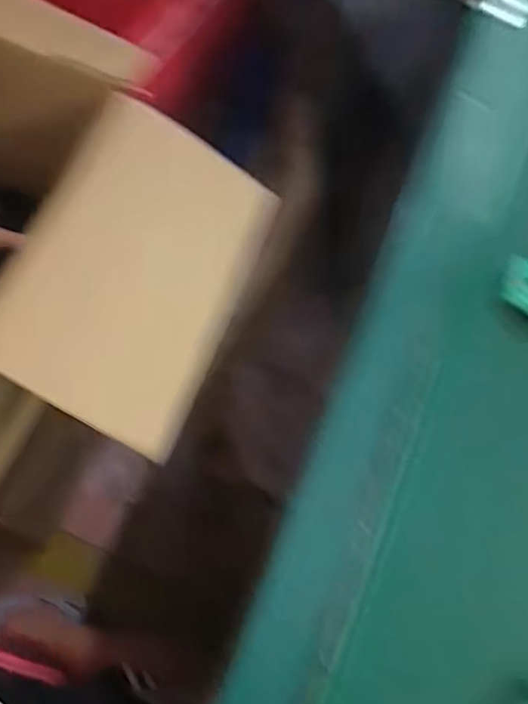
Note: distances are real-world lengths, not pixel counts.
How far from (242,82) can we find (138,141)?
0.67m

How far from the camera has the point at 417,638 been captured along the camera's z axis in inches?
18.57

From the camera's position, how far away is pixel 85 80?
1.930 feet

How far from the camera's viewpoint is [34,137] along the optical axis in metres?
0.63

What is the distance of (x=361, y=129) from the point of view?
1.25 metres

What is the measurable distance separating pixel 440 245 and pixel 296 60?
0.71 metres

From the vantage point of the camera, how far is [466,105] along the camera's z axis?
0.62 meters

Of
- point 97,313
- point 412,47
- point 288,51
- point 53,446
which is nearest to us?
point 97,313

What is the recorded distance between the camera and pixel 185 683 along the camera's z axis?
2.312 feet

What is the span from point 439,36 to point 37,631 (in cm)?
105.6

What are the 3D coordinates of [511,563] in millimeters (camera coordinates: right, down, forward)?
(196, 190, 499)

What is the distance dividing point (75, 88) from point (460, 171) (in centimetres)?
39.2

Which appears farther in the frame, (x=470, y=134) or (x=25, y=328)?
(x=470, y=134)

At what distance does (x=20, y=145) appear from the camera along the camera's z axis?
64.0 cm

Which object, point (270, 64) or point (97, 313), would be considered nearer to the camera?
point (97, 313)

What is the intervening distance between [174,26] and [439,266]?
23.34 inches

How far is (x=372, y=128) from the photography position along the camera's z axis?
1.25 meters

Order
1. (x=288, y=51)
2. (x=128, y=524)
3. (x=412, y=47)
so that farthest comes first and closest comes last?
(x=288, y=51)
(x=128, y=524)
(x=412, y=47)

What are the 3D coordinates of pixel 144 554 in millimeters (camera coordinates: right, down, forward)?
(-237, 393, 940)

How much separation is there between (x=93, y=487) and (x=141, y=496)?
116 mm

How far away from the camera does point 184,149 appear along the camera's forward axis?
1.938 ft

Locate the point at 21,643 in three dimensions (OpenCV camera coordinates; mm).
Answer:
(-404, 488, 746)

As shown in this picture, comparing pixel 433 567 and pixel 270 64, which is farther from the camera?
pixel 270 64
